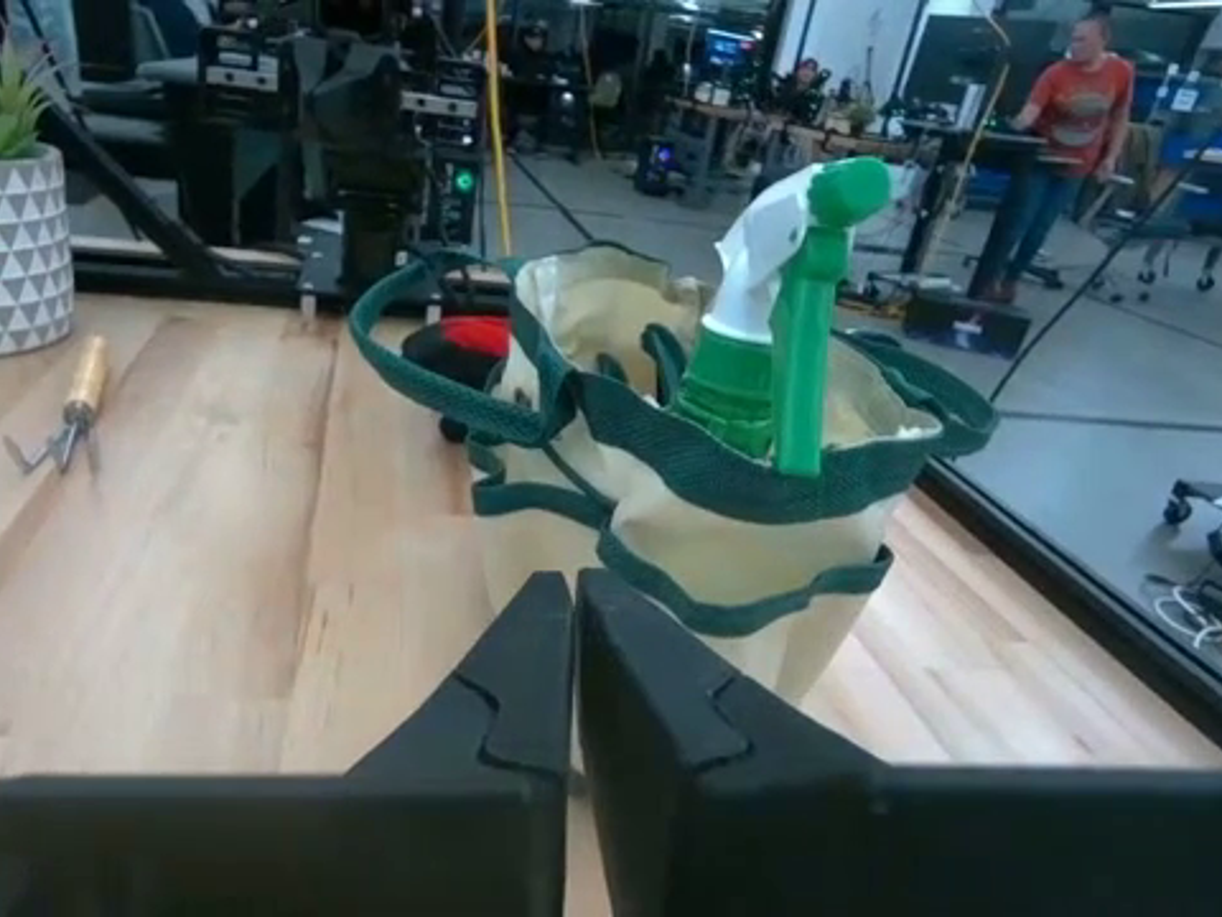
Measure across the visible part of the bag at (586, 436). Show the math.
Actual span: about 17.2 cm
Edges: (367, 361), (881, 539)
Apparent span = sqrt((881 - 367)^2 + (539 - 361)^2) = 544 px
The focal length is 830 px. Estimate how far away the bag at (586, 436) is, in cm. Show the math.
Distance from the camera = focal length * actual span / apparent span = 830 * 17.2 / 544 = 26.2 cm
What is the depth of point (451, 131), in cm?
53.3
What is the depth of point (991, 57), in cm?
392.6
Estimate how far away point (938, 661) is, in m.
0.383
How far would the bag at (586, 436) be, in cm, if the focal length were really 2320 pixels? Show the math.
Distance from the camera = focal length * actual span / apparent span = 2320 * 17.2 / 544 = 73.4 cm
